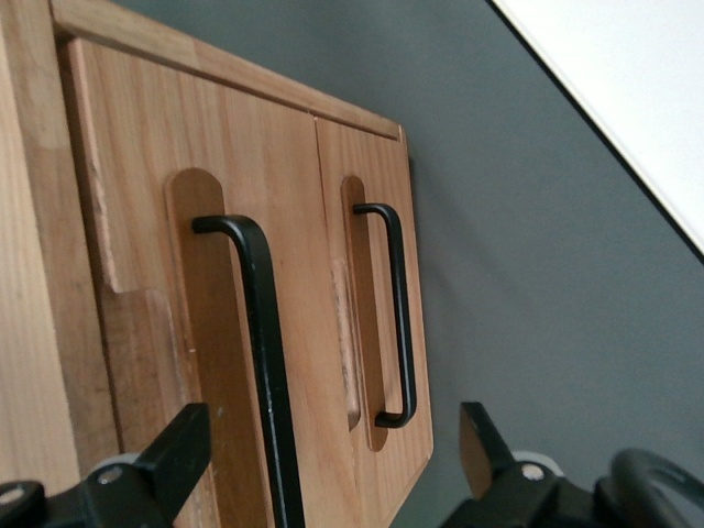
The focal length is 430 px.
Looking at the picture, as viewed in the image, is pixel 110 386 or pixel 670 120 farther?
pixel 670 120

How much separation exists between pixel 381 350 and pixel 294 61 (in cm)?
33.8

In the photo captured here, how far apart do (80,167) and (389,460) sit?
0.301m

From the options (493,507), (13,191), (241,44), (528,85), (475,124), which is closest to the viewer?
(493,507)

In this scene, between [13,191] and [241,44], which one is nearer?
[13,191]

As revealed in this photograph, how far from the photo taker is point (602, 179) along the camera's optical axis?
1.139 feet

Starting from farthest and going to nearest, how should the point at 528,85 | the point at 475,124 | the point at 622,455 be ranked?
the point at 475,124, the point at 528,85, the point at 622,455

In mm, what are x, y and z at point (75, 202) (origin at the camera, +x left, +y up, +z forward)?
(94, 20, 140)

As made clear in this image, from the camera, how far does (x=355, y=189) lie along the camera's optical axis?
316 millimetres

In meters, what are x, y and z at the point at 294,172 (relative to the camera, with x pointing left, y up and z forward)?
(0.037, 0.054, 0.250)

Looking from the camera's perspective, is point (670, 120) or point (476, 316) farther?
point (476, 316)

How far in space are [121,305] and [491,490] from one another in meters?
0.133

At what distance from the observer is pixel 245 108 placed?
0.216 meters

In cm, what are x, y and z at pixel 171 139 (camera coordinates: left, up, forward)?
(7.7, 5.2, 17.3)

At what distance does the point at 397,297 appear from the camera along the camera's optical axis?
0.305 m

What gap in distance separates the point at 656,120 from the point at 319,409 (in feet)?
1.080

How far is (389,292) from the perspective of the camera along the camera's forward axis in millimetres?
348

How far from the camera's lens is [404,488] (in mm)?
366

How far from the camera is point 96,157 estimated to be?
0.146 m

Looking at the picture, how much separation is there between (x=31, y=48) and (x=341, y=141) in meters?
0.195

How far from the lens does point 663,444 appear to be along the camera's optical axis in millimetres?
353

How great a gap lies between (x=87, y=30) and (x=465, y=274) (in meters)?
0.346

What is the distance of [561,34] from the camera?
0.345 metres
